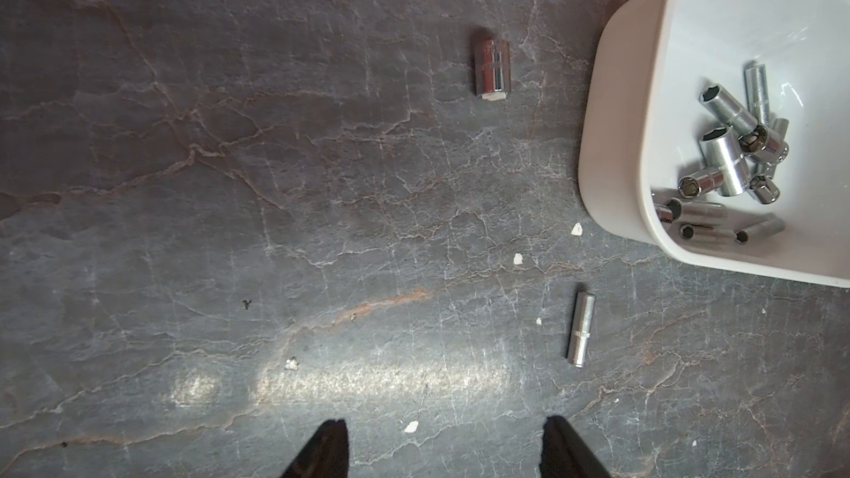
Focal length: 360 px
Question: Is the right half of the image free of the thin chrome socket seen at x=584, y=299?
Answer: no

Question: Suppose someone rolled the thin chrome socket seen at x=584, y=299 directly at the short socket seen at x=721, y=147. Would it head toward the left or right of the photo?
Answer: right

Question: Would a sideways shift to the camera's left take the gripper toward or away from the slim socket seen at x=706, y=214?
Answer: away from

Question: To hold on to the slim socket seen at x=706, y=214 for as long as possible while panning, which way should the camera go, left or right?
Answer: right

